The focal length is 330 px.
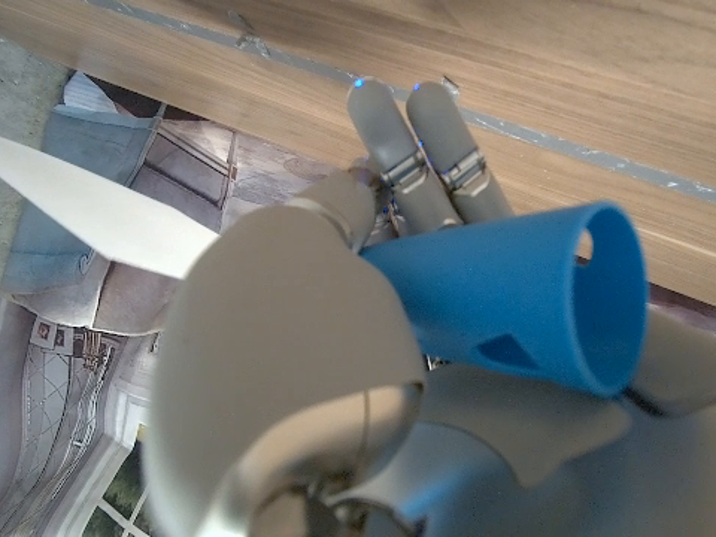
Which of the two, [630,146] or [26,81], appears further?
[26,81]

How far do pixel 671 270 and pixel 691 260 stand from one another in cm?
5.0

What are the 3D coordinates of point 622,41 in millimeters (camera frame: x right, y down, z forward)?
(120, -94, 140)

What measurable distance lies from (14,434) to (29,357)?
0.158 meters

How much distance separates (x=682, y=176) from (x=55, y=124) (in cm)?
97.0

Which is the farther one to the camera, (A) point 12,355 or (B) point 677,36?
(A) point 12,355

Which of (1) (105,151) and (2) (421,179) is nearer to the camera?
(2) (421,179)

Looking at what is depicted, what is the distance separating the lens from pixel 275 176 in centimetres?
59.7

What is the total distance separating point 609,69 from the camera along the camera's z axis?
155 millimetres

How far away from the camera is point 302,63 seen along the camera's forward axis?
0.286 m

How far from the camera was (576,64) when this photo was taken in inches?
6.37

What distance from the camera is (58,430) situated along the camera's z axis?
2.335 feet

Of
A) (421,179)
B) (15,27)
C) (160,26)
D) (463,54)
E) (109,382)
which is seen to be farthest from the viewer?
(109,382)

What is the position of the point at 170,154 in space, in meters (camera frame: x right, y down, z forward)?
(-0.327, -0.186, 0.636)

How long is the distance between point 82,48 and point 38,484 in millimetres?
722

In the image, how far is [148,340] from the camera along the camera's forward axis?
2.150 feet

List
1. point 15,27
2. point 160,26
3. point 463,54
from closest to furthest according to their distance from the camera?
1. point 463,54
2. point 160,26
3. point 15,27

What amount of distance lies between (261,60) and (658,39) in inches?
11.46

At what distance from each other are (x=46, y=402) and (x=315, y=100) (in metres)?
0.772

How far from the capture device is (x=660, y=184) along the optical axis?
0.219 m

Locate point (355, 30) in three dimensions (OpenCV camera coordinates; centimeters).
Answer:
(0.0, -13.9, 21.7)

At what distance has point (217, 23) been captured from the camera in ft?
0.943

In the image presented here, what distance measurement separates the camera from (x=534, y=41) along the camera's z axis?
6.35 inches
